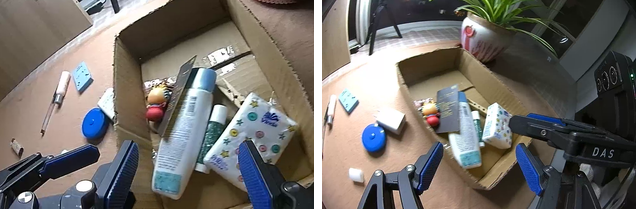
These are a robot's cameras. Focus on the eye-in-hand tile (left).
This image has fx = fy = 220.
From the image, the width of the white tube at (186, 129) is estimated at 39mm.
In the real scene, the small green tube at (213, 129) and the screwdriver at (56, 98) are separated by 337mm, point to point.
